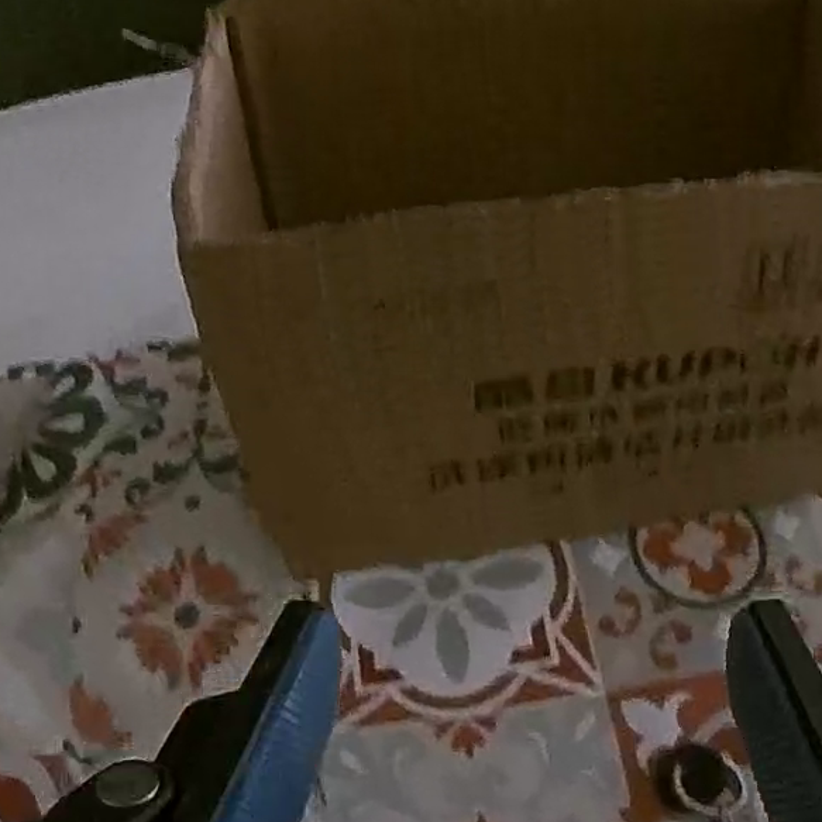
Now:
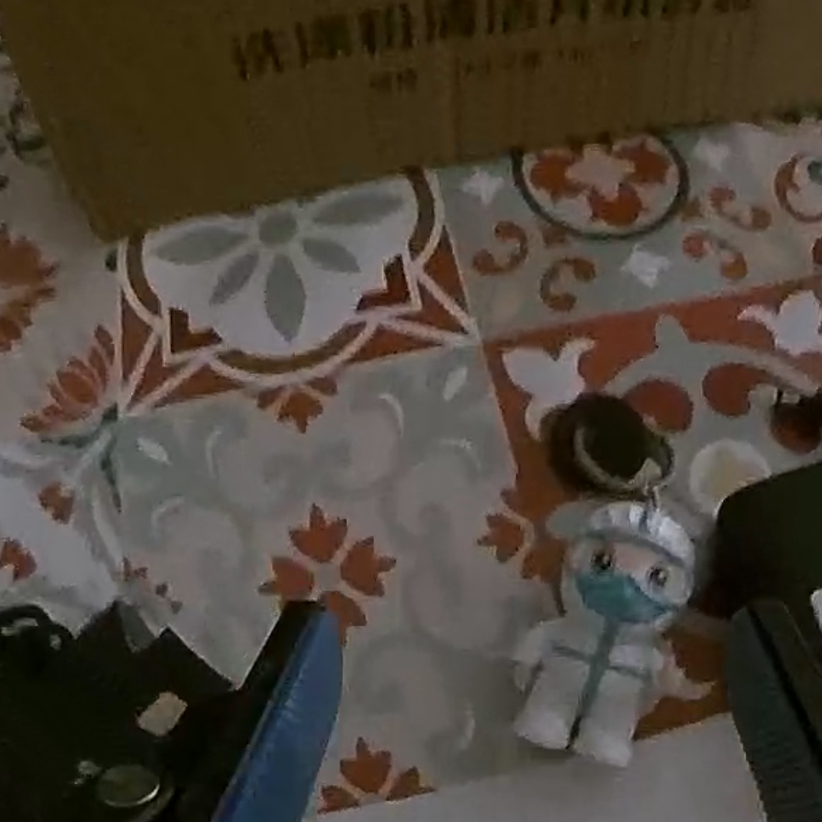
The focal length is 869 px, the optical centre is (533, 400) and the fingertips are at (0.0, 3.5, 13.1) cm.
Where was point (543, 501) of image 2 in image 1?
[649, 817]
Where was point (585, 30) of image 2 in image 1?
[696, 453]
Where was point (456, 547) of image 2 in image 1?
out of view
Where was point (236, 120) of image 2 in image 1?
[421, 513]
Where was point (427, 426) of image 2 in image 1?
[565, 760]
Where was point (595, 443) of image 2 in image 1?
[687, 779]
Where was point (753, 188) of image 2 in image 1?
[817, 556]
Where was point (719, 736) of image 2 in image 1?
out of view
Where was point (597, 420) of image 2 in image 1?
[689, 762]
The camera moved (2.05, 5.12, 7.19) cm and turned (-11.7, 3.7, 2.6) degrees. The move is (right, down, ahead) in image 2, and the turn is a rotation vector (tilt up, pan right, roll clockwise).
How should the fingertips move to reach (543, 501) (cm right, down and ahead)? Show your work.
In image 1: (649, 817)
Lens distortion: too large to triangulate
Depth by eye ~ 18.9 cm
Right of the camera = (x - centre x) * depth / focal length = (543 - 533) * 18.9 / 869 = 0.2 cm
Down from the camera = (y - centre y) * depth / focal length = (501 - 400) * 18.9 / 869 = 2.2 cm
From the fingertips = (right, down, depth) - fingertips = (0.2, 2.2, 18.9) - (0.0, 3.5, 13.1) = (0.2, -1.3, 5.8) cm
Is that point where the fingertips would close? no
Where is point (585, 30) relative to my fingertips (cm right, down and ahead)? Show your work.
In image 1: (696, 453)
Lens distortion: too large to triangulate
Depth by eye ~ 20.3 cm
Right of the camera ~ 1.3 cm
Down from the camera ~ -9.2 cm
From the fingertips = (right, down, depth) - fingertips = (1.3, -9.2, 20.3) - (0.0, 3.5, 13.1) = (1.3, -12.7, 7.2) cm
Is that point where the fingertips would close? no
